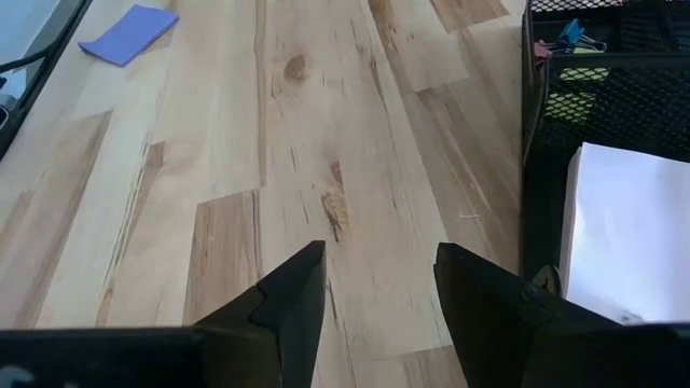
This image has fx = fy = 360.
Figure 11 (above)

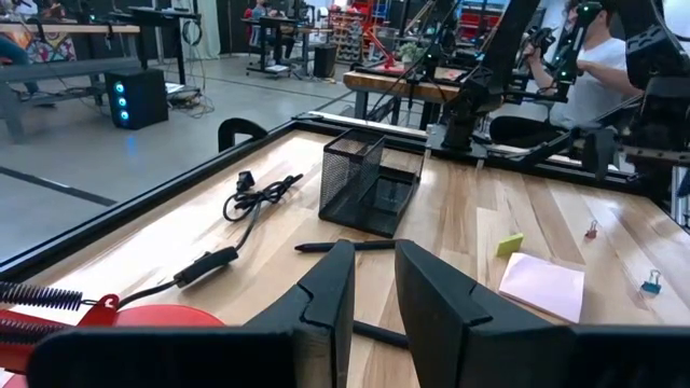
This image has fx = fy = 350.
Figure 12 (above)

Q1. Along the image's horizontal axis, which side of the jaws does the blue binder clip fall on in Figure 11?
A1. Right.

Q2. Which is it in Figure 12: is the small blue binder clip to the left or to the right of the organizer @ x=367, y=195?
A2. Right.

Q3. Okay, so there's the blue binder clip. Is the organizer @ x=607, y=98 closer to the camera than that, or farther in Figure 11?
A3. Closer.

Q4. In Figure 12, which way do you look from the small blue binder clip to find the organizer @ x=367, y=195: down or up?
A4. Up.

